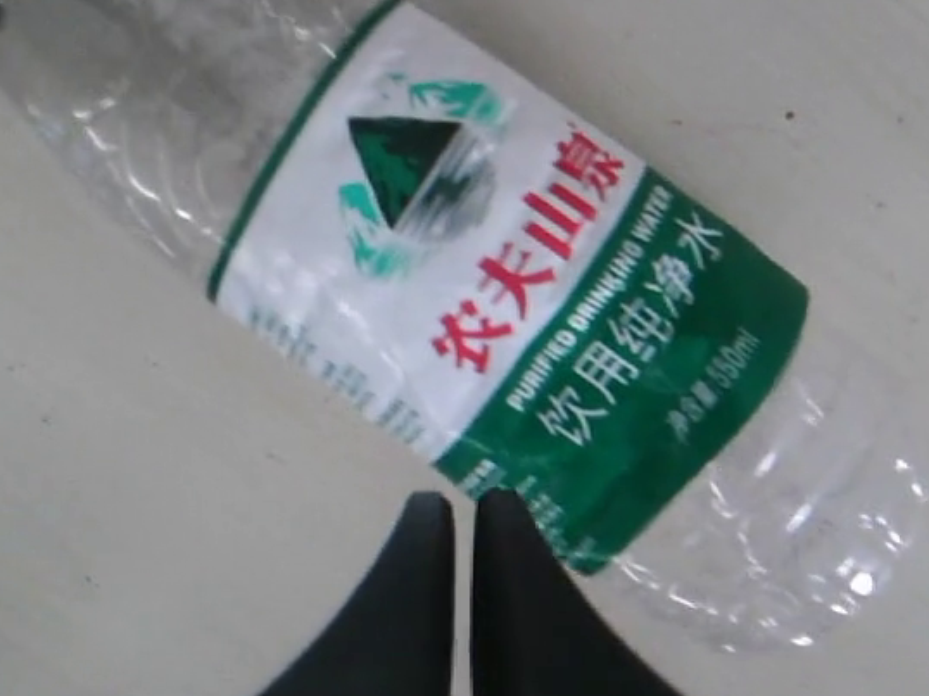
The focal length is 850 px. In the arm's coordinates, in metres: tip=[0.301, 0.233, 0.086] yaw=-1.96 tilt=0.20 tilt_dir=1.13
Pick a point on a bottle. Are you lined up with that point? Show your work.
Bottle: at (524, 292)
Where the gripper would land: (506, 425)
Offset right in the picture ~ 0.002 m
Offset up in the picture ~ 0.027 m
Picture right, in the arm's axes = (cos(yaw), sin(yaw)) = (cos(-1.96), sin(-1.96)) = (-0.379, -0.925)
Picture up, in the arm's axes = (-sin(yaw), cos(yaw)) = (0.925, -0.379)
Move = offset right * picture right + offset up * picture up = 0.002 * (-0.379, -0.925) + 0.027 * (0.925, -0.379) = (0.024, -0.012) m
New position = tip + move = (0.301, 0.233) + (0.024, -0.012) = (0.325, 0.221) m
Distance to move = sqrt(0.024**2 + (-0.012)**2) = 0.027 m
Lined up (within 0.02 m)? 0.027 >= 0.02, so no
